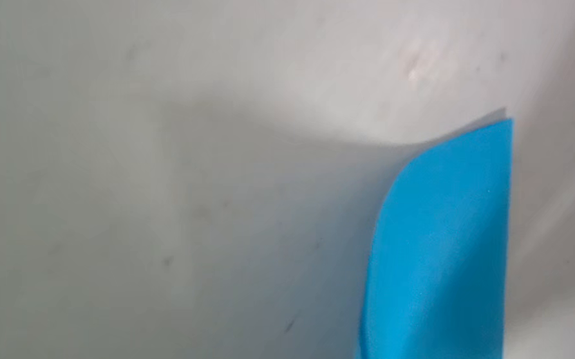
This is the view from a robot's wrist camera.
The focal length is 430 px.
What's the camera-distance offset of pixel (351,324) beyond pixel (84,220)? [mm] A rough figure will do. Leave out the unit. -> 23
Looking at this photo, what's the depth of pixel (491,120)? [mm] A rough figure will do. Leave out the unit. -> 67
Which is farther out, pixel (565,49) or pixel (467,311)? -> pixel (467,311)
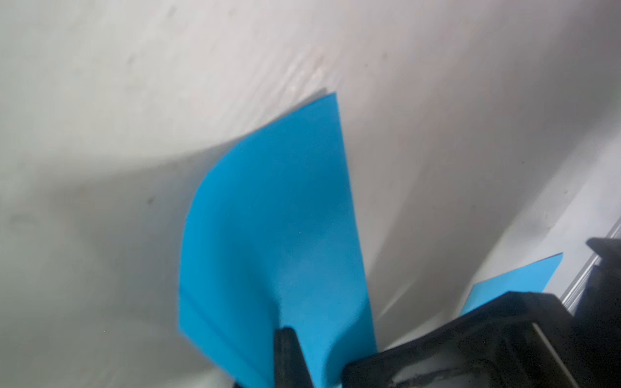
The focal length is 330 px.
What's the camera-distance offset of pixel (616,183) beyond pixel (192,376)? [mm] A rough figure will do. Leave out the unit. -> 164
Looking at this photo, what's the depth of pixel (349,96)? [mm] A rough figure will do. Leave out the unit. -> 73
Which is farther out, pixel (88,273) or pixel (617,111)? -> pixel (617,111)
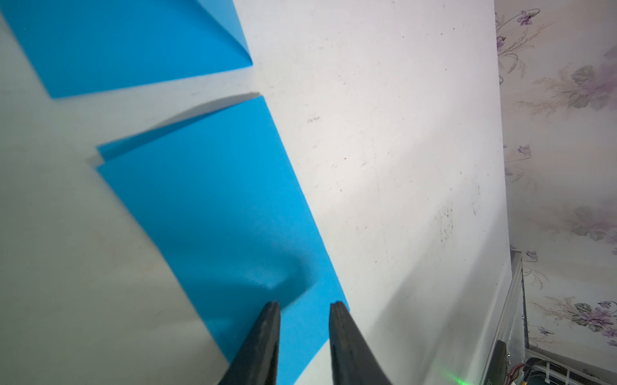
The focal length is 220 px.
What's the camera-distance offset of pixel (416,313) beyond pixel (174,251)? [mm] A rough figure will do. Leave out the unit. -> 122
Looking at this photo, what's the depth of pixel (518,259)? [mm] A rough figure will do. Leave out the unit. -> 517
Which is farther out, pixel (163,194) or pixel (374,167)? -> pixel (374,167)
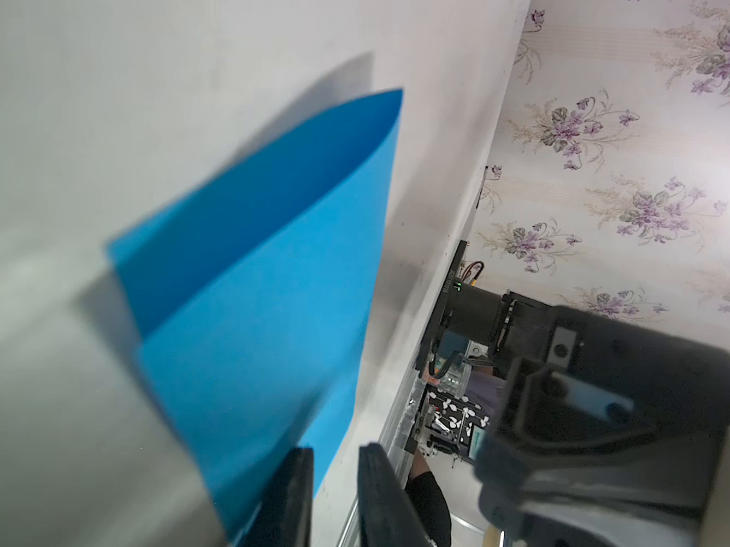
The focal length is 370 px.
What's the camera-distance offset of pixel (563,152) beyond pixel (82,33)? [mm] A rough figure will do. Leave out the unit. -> 672
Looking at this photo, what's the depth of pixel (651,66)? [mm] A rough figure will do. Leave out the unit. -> 581
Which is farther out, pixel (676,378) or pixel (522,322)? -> pixel (522,322)
